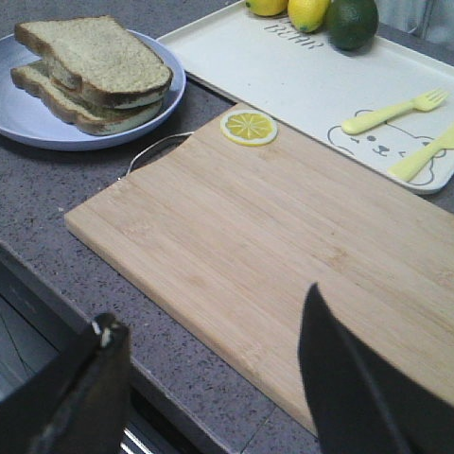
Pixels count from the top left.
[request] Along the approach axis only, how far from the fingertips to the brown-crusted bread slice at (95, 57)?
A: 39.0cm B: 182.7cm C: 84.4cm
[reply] A
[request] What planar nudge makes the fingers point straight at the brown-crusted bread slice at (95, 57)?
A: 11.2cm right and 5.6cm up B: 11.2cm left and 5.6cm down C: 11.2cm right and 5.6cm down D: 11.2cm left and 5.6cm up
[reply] D
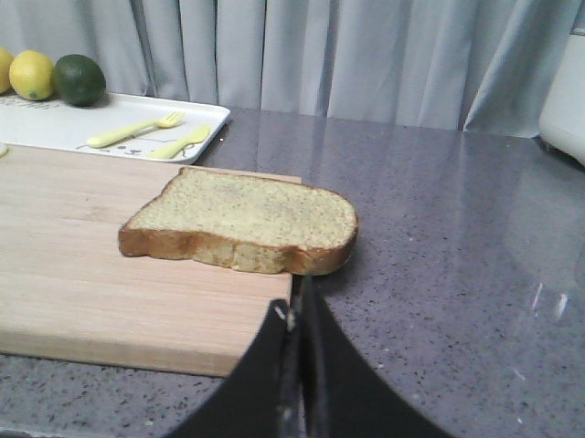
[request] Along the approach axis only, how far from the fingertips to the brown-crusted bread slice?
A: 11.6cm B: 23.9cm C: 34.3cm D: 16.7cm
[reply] D
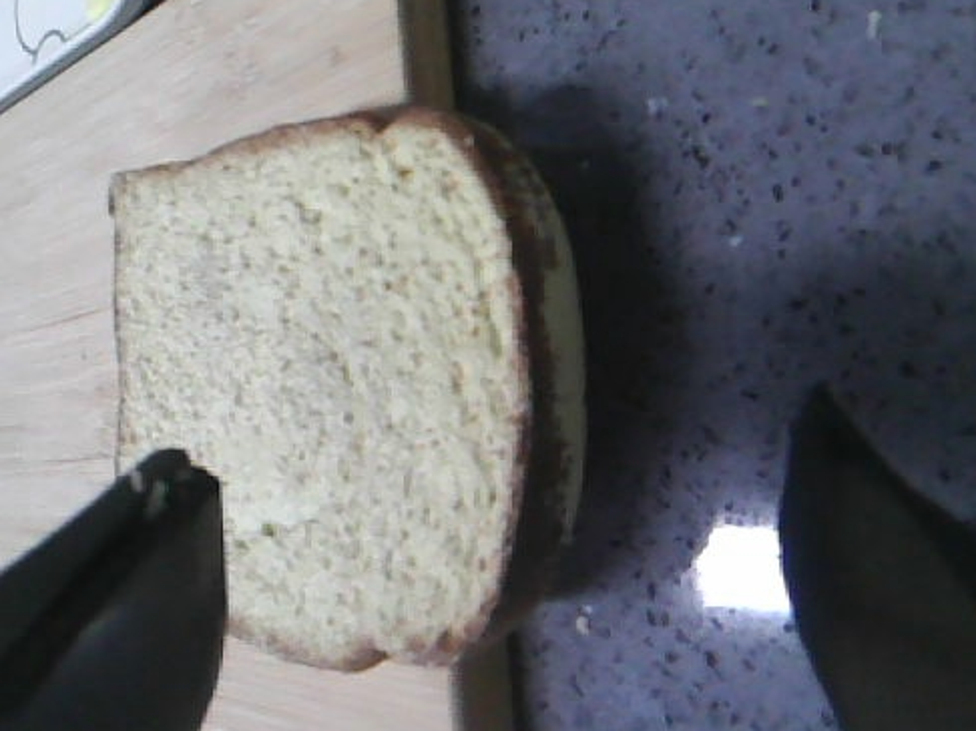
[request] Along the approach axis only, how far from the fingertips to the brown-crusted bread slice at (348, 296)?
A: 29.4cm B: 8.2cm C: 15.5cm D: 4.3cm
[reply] B
